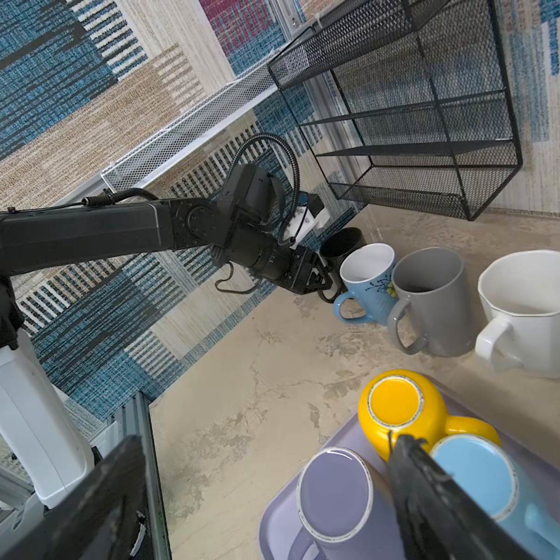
After rotating this photo by 360 degrees, is the white mug located at (535, 286) to the left or right of the grey mug located at (429, 273)?

right

In 'from the camera, the lilac mug located at (345, 502) is on the ___ of the white mug located at (535, 286)', which option is correct, left or right?

left

If the grey mug located at (429, 273) were shoved to the right across the picture, would it head toward the edge or the middle?

the edge

Moving at the same steady speed straight from the camera, which could the gripper reach last, the lilac mug located at (345, 502) or the light blue mug located at (376, 288)?

the light blue mug

Which of the yellow mug located at (401, 401) or the white mug located at (535, 286) has the larger y coordinate if y increases downward in the image?

the yellow mug

Counting pixel rows from the top of the image, which of the grey mug located at (429, 273) or the yellow mug located at (401, 401) has the lower row index?

the grey mug

